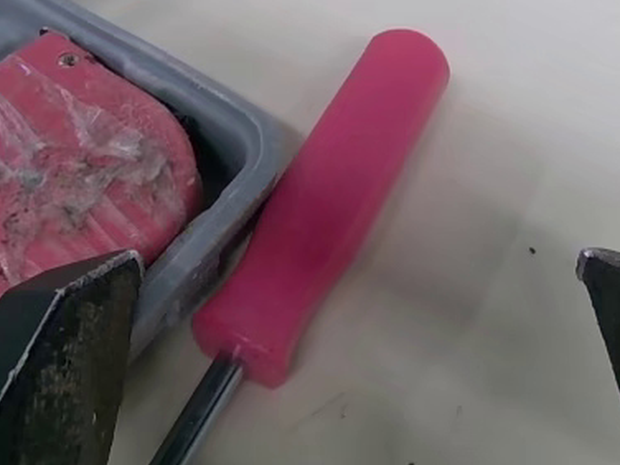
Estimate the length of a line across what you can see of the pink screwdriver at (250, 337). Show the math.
True span: about 1.8 cm
Endpoints: (202, 309), (289, 359)
Span in pixels = sqrt((289 - 202)^2 + (359 - 309)^2) = 100 px
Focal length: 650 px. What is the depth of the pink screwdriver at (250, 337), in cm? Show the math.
Distance from the camera = focal length * true span / span in pixels = 650 * 1.8 / 100 = 11.7 cm
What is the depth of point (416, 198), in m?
0.152
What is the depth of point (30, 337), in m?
0.065
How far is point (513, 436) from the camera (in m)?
0.122
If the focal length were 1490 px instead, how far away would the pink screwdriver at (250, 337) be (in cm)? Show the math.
Distance from the camera = focal length * true span / span in pixels = 1490 * 1.8 / 100 = 26.8 cm
